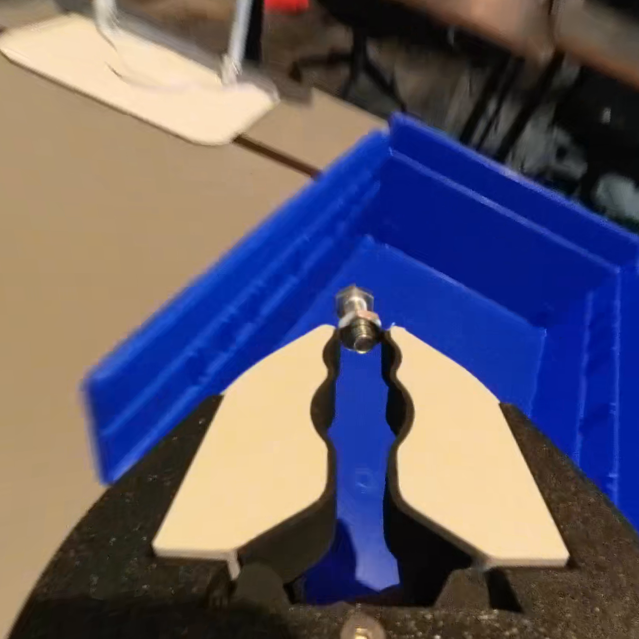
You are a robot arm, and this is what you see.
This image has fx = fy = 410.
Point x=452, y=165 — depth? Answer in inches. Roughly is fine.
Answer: 12 inches.
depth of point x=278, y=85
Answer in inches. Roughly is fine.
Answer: 21 inches.
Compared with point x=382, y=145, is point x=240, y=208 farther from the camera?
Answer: Yep.
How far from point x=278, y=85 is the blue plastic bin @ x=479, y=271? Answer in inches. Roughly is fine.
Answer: 14 inches.
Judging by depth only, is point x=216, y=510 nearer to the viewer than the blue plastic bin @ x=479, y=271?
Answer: Yep.
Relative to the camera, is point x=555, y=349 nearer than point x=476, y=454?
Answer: Nope.
